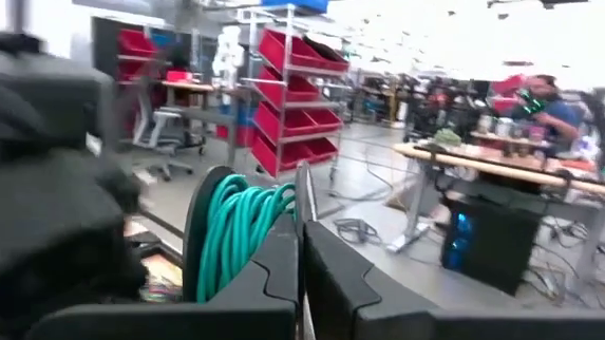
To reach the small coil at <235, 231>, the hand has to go left.
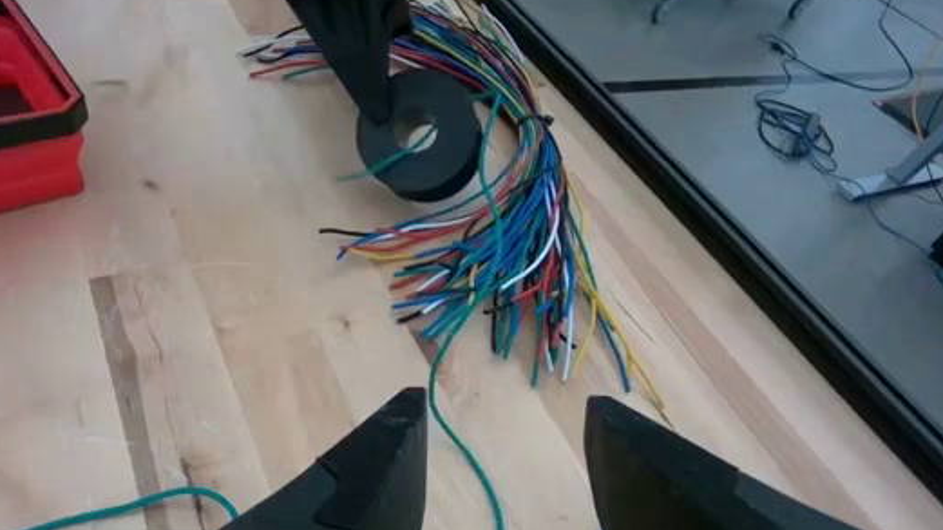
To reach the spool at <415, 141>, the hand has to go left.
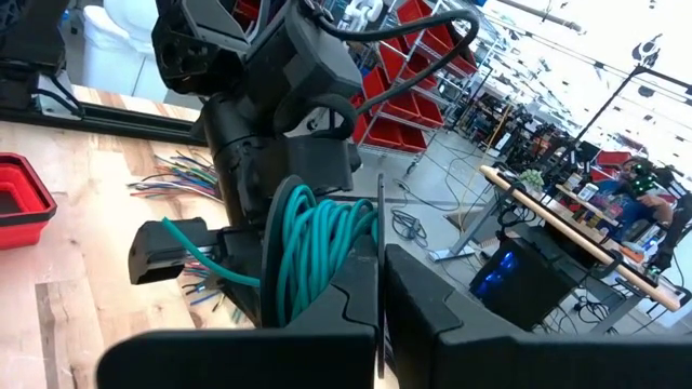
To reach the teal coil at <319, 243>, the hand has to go left.
